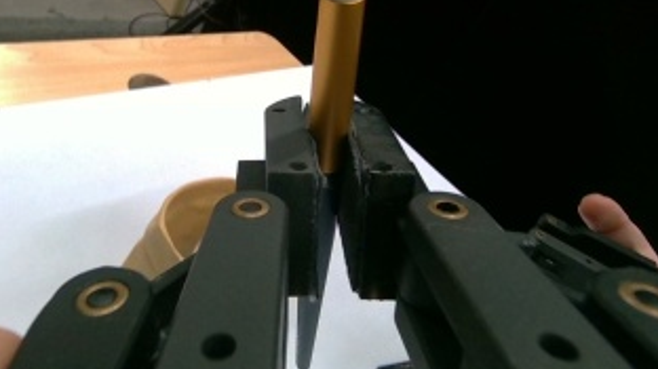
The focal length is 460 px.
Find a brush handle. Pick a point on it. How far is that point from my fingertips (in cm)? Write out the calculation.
Where the fingertips would meet: at (314, 139), depth ≈ 11.2 cm
Brush handle: at (340, 15), depth ≈ 8.4 cm
Forward = object depth − fingertip depth = 8.4 − 11.2 = -2.8 cm
Right of the fingertips ≈ 0.2 cm
Down from the fingertips ≈ -2.3 cm
Total distance = √(forward² + right² + down²) = √((-2.8)² + 0.2² + (-2.3)²) = 3.6 cm
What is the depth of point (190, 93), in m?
0.441
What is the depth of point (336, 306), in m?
0.326
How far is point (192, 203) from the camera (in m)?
0.254
